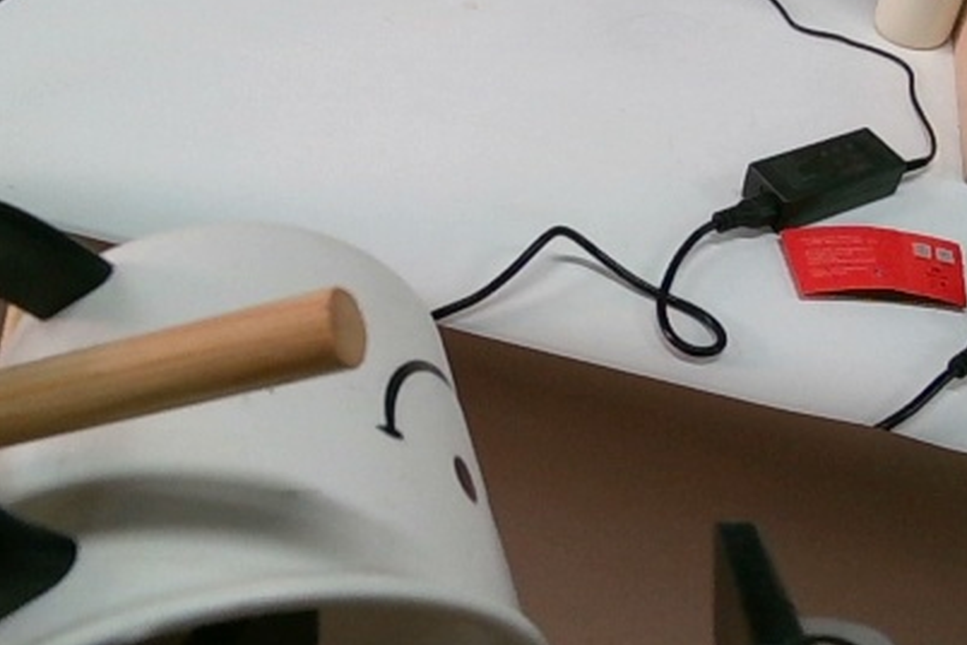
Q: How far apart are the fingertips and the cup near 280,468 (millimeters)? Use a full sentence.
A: The distance from the fingertips to the cup near 280,468 is 50mm.
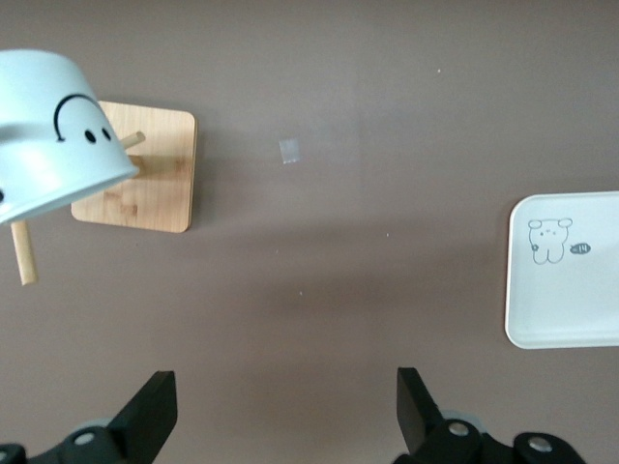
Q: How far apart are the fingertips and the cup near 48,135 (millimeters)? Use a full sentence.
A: The distance from the fingertips to the cup near 48,135 is 204mm.
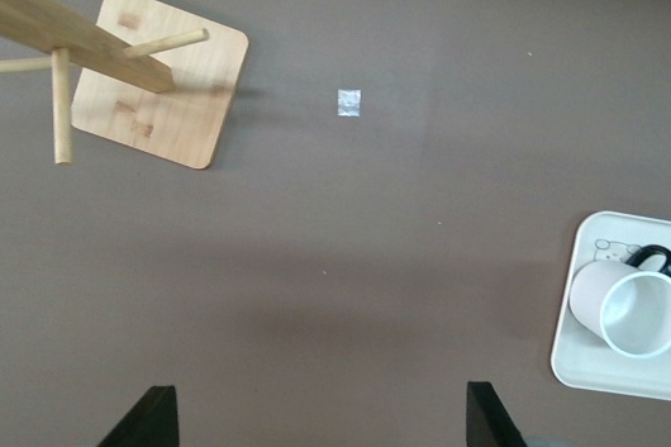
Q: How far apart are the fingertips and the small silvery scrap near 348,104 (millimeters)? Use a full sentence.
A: The distance from the fingertips to the small silvery scrap near 348,104 is 434mm.
